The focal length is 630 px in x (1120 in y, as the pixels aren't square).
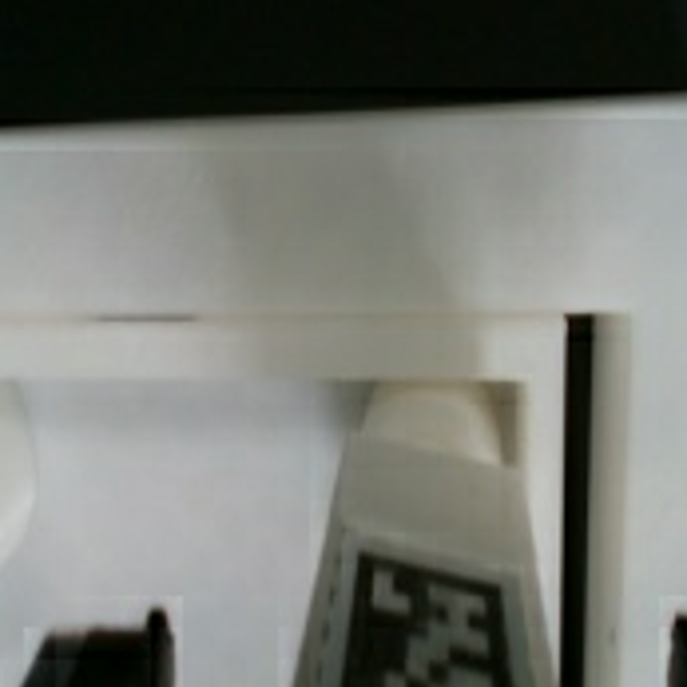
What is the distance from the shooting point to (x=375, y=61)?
0.443 feet

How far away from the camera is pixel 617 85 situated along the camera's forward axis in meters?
0.128

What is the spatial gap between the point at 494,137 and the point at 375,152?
0.069ft

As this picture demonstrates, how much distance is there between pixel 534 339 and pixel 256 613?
0.266 ft

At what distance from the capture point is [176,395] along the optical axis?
15.3cm

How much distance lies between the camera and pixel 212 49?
5.54 inches

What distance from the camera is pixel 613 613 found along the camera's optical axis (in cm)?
12.0

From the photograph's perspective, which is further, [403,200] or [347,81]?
[347,81]

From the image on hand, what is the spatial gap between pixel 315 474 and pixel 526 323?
5.7cm

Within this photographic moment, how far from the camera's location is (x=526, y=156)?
0.355 feet

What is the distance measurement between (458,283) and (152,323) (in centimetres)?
5.9

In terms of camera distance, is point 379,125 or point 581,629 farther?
point 581,629

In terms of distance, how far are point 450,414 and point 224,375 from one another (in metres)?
0.044

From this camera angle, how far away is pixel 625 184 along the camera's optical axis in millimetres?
107

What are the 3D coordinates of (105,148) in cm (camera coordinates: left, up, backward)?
(4.4, 2.0, -11.9)

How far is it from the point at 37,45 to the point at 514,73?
0.107 metres

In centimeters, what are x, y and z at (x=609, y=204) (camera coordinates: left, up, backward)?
(-4.7, 1.4, -10.8)

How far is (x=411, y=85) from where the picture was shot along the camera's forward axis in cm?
13.5

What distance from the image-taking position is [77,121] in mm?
148

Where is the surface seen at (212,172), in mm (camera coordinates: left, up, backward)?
(24, 18, -117)
